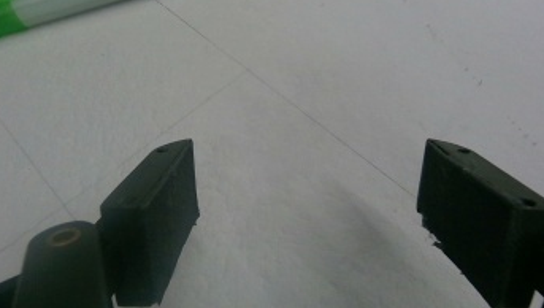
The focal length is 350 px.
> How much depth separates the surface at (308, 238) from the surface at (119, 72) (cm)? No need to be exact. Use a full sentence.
Seen from the camera, the surface at (119, 72) lies further off than the surface at (308, 238) by about 3 cm.
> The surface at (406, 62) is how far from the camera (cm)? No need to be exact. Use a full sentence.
The estimated depth of the surface at (406, 62) from the camera is 17 cm.
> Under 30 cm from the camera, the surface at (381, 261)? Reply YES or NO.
YES
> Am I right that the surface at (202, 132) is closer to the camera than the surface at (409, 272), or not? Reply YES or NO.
NO
